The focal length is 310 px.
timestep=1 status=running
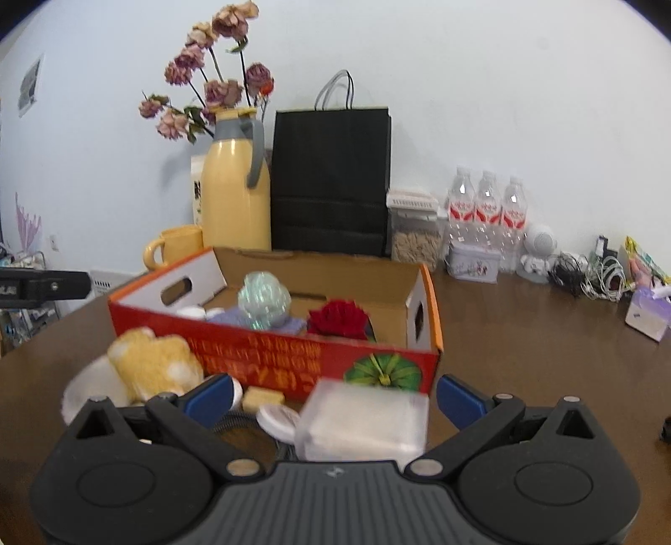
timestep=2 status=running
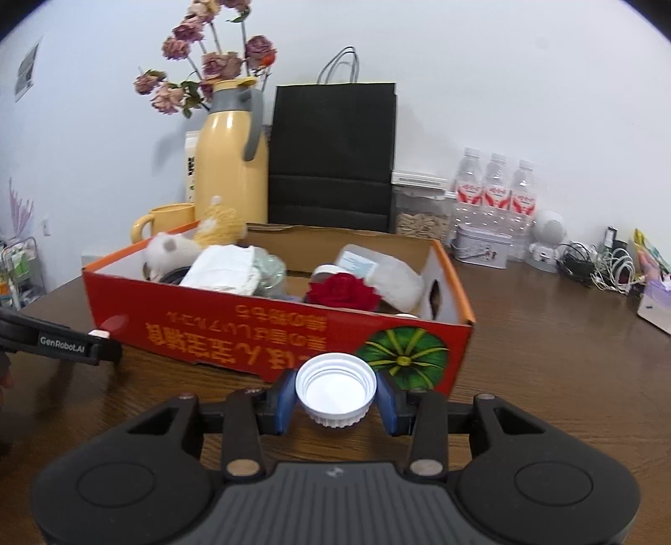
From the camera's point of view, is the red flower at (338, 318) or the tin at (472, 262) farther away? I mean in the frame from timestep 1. the tin
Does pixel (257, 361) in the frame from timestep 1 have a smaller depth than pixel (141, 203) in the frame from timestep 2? yes
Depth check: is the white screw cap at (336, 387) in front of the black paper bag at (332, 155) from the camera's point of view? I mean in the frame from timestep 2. yes
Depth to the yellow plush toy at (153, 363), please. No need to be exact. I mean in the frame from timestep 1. around 20 cm
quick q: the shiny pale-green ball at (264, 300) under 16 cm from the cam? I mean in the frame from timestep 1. no
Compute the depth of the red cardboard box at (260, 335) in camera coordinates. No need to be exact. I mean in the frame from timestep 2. around 20 cm
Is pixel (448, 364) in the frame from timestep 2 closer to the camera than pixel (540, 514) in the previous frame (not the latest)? no
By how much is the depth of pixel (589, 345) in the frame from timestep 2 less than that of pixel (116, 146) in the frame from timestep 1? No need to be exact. 52 cm
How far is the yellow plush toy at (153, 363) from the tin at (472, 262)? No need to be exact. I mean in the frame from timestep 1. around 56 cm
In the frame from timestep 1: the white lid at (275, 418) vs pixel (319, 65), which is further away pixel (319, 65)
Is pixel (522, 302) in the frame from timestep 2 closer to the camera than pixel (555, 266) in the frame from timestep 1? yes
